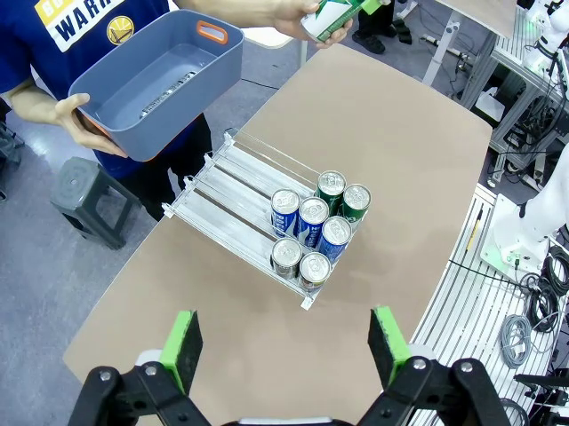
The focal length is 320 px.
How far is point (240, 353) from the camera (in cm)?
58.5
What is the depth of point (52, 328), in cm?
135.7
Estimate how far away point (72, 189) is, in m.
1.241
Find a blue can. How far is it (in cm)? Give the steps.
Pixel: (313, 210)
Edges: (299, 218), (322, 224)
Size in the image = sqrt((322 - 299)^2 + (224 - 218)^2) = 24 px
True size ≈ 4.1 cm
Distance from the camera = focal length * true size / size in the image = 320 * 4.1 / 24 = 54.7 cm
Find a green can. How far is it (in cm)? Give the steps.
Pixel: (331, 181)
Edges: (317, 189), (342, 196)
Size in the image = sqrt((342 - 317)^2 + (196 - 189)^2) = 26 px
True size ≈ 4.6 cm
Distance from the camera = focal length * true size / size in the image = 320 * 4.6 / 26 = 56.6 cm
